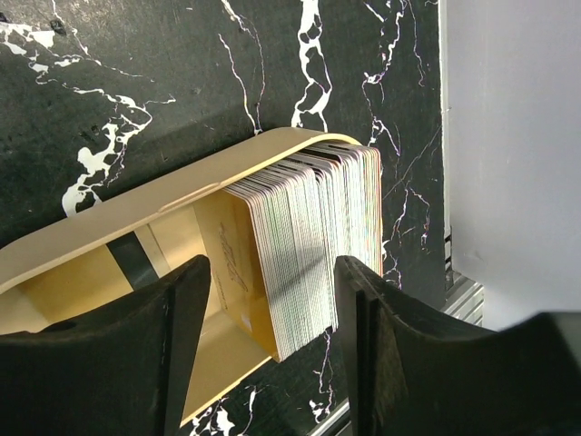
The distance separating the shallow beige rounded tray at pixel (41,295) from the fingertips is 9.8 cm.
